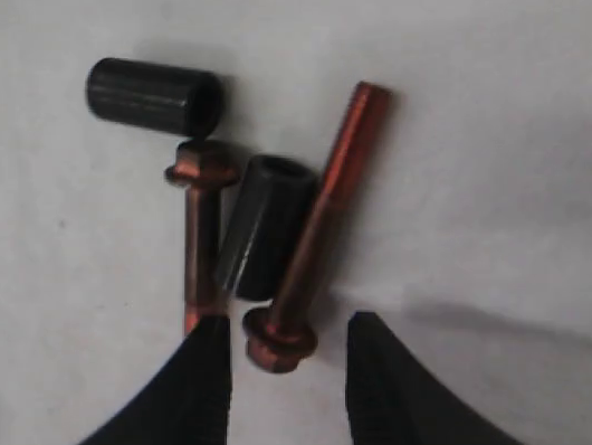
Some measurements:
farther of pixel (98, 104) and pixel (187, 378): pixel (98, 104)
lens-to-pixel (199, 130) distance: 0.135 metres
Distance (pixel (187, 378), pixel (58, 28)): 0.119 metres
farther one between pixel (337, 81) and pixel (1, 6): pixel (1, 6)
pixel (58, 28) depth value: 0.159 metres
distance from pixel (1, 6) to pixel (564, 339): 0.179 metres
